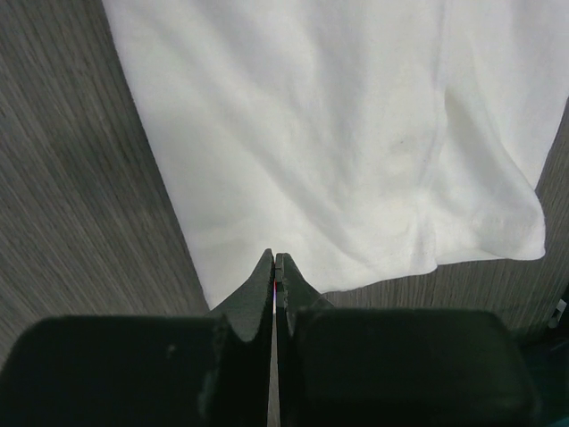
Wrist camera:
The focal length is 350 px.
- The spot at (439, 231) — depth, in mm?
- 211 millimetres
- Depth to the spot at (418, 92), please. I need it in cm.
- 15.0 centimetres
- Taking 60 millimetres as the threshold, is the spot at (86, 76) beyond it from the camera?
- Yes
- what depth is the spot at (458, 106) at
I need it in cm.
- 16.3 centimetres
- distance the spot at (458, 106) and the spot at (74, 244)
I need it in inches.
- 7.7 inches
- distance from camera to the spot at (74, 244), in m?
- 0.170 metres
